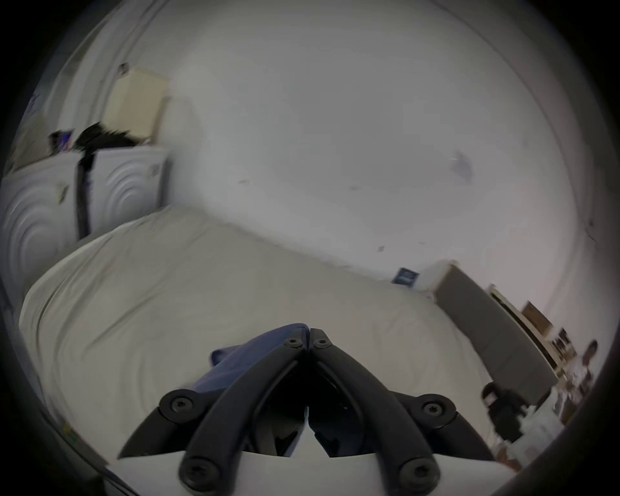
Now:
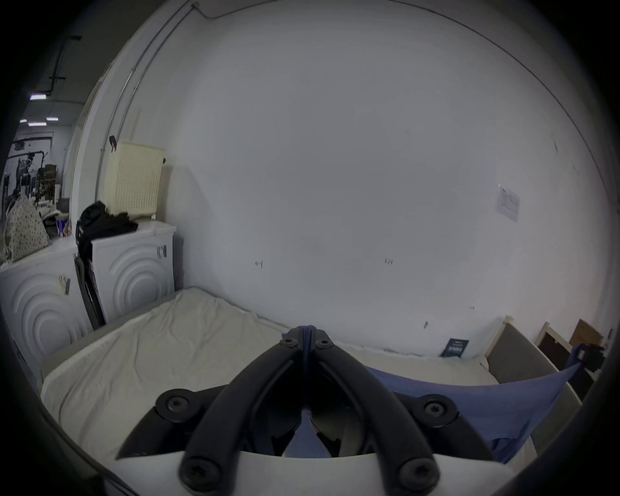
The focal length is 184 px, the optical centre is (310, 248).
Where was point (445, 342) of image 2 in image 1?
[397, 270]
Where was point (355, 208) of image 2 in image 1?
[332, 143]
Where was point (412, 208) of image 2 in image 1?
[378, 151]
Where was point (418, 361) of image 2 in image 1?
[373, 281]
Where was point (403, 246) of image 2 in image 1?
[366, 178]
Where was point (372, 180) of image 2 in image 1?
[349, 124]
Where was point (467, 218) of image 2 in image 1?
[423, 169]
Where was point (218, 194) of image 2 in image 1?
[214, 121]
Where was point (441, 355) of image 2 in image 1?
[393, 281]
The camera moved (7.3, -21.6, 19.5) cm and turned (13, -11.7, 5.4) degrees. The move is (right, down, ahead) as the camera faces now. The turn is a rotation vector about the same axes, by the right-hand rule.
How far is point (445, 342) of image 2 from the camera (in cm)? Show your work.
In image 1: (397, 270)
Lens distortion: too large to triangulate
Depth ≈ 82.1 cm
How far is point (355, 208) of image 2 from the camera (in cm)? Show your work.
In image 1: (332, 143)
Lens distortion: too large to triangulate
Depth ≈ 82.6 cm
